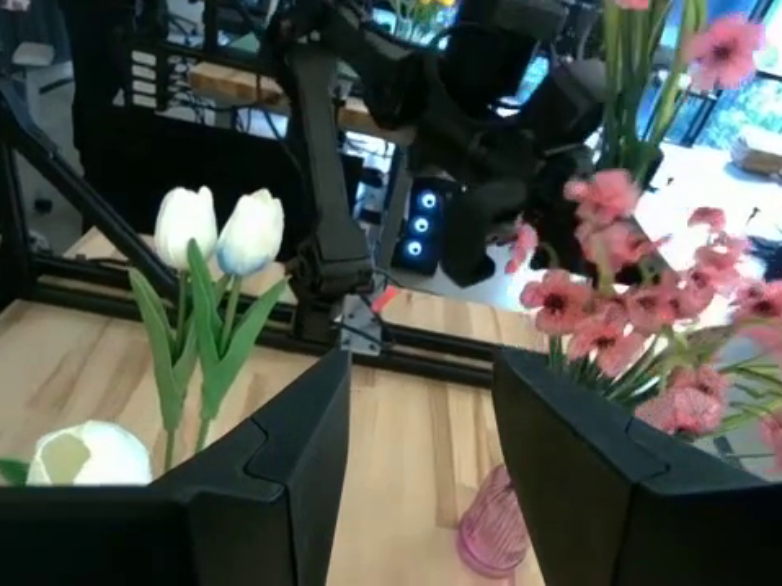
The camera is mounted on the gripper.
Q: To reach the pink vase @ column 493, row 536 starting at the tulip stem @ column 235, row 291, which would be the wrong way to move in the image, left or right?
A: Left
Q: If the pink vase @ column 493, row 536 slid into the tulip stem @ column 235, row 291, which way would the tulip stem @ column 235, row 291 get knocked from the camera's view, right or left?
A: Left
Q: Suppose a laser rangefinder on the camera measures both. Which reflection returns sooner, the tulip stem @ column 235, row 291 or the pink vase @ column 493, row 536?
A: The tulip stem
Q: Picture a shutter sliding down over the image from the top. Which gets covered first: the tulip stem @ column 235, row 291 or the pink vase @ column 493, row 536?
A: The tulip stem
